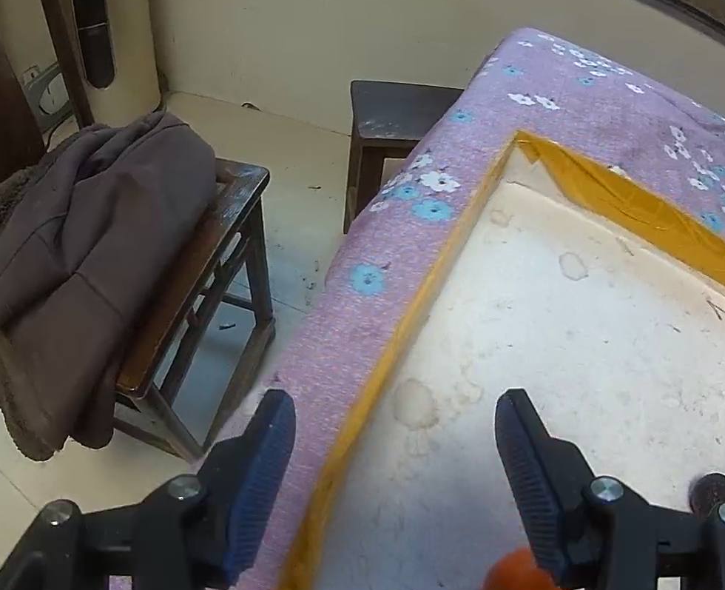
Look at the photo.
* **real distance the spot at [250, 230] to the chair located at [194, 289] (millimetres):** 229
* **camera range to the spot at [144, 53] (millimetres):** 1430
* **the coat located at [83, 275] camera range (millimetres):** 473
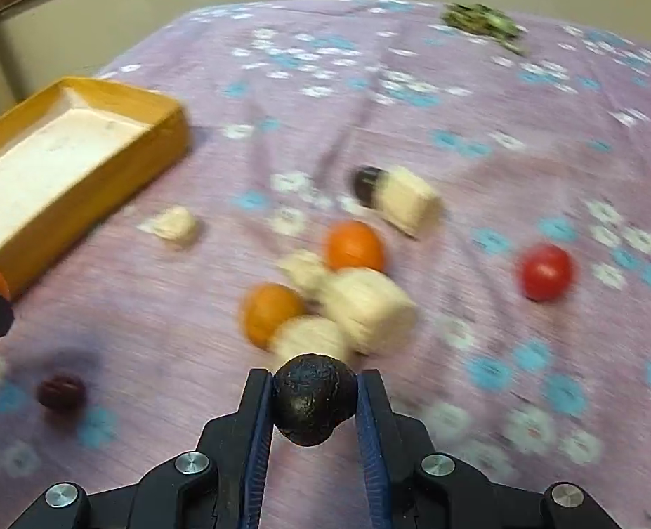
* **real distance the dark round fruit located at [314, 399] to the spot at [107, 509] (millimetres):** 57
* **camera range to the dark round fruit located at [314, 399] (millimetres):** 105
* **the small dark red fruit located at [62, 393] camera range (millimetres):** 180
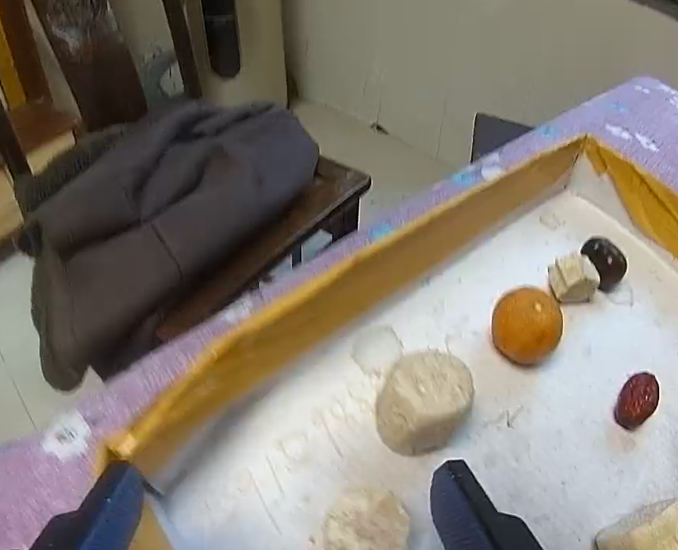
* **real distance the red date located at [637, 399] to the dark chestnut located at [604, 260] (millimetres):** 78
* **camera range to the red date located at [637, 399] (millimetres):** 172
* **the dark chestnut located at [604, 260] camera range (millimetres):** 222
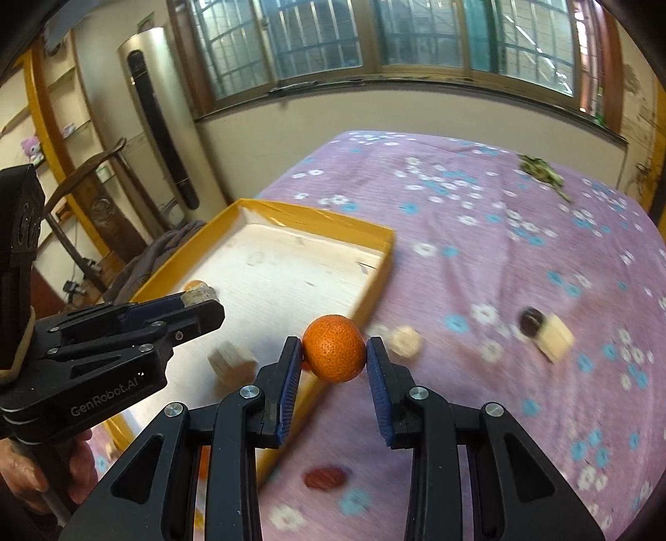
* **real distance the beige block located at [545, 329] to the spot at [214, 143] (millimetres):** 2096
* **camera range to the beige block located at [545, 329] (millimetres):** 158
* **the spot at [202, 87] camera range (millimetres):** 1332
